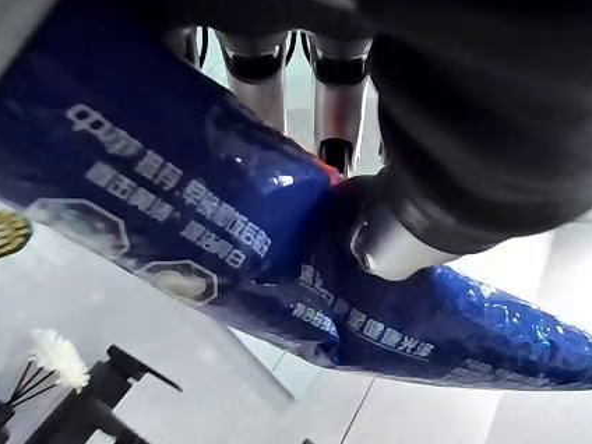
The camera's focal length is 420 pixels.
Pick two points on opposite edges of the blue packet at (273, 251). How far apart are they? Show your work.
Real size ~ 13.7 cm
Edges: (5, 72), (475, 386)
Apparent size = sqrt((475 - 5)**2 + (386 - 72)**2) = 565 px
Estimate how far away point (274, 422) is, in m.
0.735
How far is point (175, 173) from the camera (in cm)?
9.0
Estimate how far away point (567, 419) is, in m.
1.164
